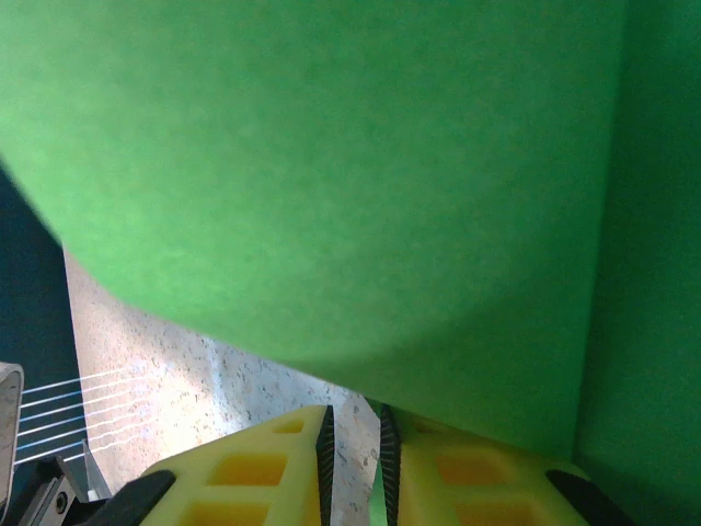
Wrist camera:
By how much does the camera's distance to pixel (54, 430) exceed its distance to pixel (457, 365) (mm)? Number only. 496
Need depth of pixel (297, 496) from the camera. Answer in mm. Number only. 57
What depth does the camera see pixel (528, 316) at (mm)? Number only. 64
